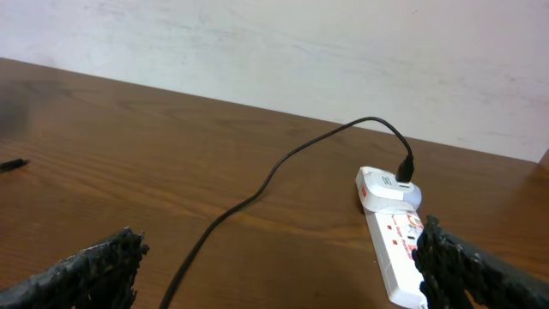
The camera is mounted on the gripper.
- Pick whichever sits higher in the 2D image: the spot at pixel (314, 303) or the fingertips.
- The fingertips
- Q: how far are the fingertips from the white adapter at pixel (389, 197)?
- About 27.3 centimeters
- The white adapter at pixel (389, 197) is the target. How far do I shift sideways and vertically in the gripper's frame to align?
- Right: 13.8 centimeters / down: 11.3 centimeters
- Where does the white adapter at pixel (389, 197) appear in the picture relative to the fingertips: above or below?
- Above
